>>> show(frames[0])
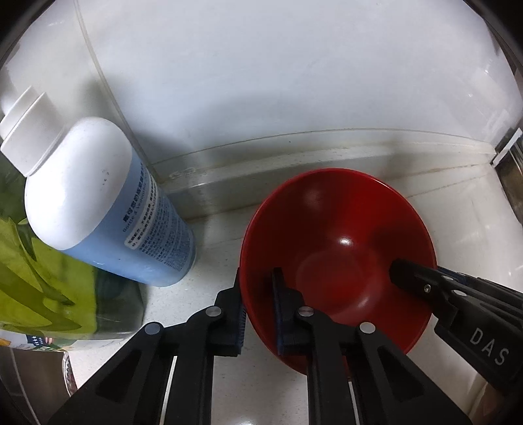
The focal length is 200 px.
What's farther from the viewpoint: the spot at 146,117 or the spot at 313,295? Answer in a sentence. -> The spot at 313,295 is deeper.
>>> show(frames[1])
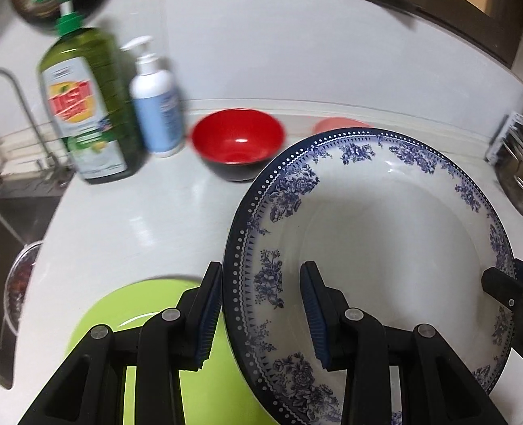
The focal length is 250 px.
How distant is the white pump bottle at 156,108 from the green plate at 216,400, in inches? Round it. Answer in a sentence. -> The distance is about 12 inches.
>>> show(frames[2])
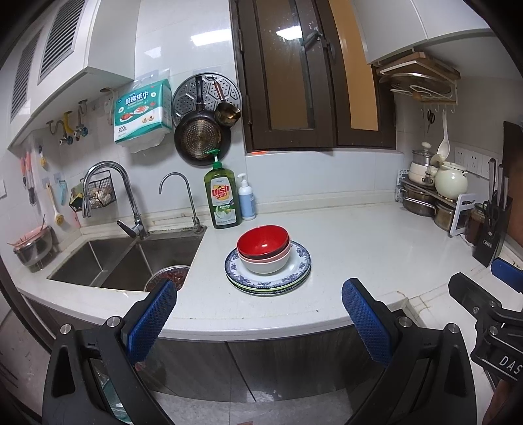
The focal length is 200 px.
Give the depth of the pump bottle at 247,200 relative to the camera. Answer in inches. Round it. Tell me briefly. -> 27 inches.
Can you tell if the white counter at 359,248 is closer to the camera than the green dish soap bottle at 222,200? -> yes
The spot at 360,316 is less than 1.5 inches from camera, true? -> no
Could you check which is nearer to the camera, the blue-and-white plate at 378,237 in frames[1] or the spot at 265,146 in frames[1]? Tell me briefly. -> The blue-and-white plate at 378,237 in frames[1], I think.
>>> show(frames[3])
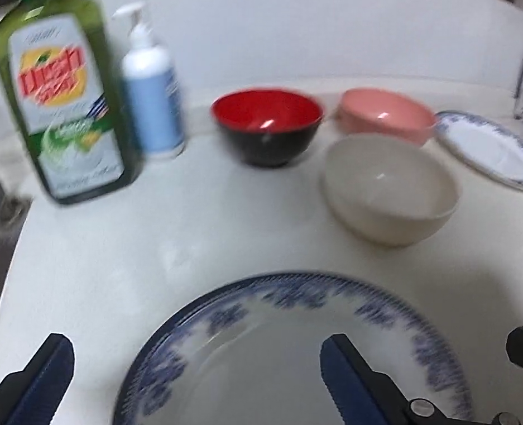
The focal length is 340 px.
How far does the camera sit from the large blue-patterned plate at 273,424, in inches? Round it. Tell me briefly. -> Roughly 6 inches.
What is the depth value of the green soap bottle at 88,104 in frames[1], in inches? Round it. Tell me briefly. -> About 8 inches from the camera.
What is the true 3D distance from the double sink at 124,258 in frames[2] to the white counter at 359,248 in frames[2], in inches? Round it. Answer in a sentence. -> That's roughly 30 inches.
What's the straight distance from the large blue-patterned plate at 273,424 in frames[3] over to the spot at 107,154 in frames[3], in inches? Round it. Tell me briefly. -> Estimated: 10 inches.
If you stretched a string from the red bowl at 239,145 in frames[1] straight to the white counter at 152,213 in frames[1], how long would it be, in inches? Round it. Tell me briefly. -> Approximately 6 inches.
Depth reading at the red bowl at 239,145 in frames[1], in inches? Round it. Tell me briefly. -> Looks like 12 inches.
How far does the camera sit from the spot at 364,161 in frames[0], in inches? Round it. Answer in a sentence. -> That's 5 inches.
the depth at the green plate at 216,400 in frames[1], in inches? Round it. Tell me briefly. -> Depth: 6 inches.
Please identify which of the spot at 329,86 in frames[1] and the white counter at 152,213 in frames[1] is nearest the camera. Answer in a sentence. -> The white counter at 152,213 in frames[1] is closest.
